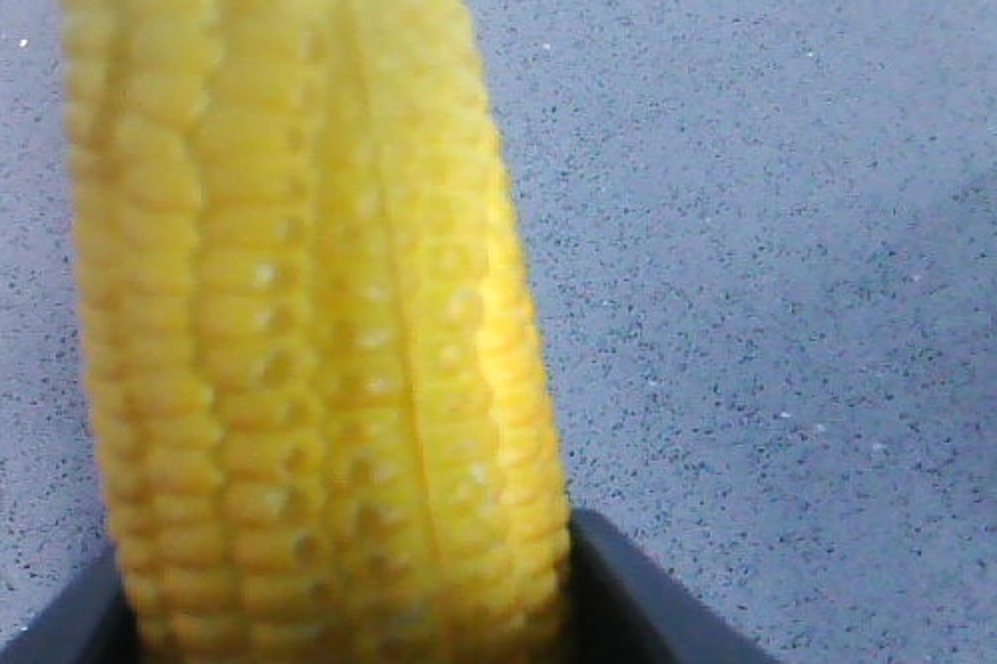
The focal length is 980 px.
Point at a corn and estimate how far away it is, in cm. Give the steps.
Location: (330, 465)
Endpoints: (92, 411), (540, 344)
Size in pixels = sqrt((540 - 92)^2 + (411 - 344)^2) = 453 px
Real size ≈ 4.4 cm
Depth = focal length * real size / size in pixels = 980 * 4.4 / 453 = 9.5 cm
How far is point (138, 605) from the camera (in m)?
0.094
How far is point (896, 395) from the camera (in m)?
0.409
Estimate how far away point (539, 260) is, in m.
0.423
